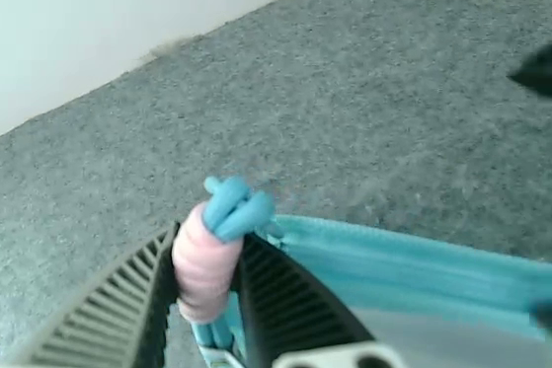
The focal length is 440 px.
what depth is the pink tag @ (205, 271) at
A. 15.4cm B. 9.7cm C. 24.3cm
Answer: B
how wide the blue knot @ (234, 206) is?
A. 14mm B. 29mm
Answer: A
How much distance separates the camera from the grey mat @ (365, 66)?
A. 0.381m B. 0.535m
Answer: A
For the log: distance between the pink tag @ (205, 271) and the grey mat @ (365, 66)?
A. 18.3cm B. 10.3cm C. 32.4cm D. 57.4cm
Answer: C
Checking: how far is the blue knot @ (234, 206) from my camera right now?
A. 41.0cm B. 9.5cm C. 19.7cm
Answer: B
